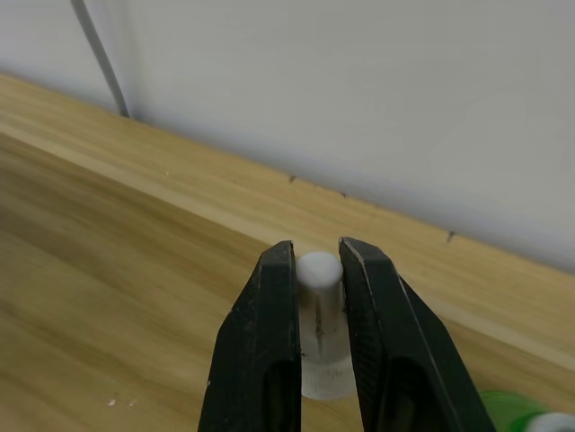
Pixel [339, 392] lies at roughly 10.0 cm from the camera.
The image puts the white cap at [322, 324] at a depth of 9.2 cm.
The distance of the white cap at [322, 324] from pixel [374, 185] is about 14.2 cm.
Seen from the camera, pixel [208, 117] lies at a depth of 24.1 cm.
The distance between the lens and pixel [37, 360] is 14.3 cm.
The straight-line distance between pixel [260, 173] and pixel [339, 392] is 14.9 cm.
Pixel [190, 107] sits 24.2 cm from the camera.
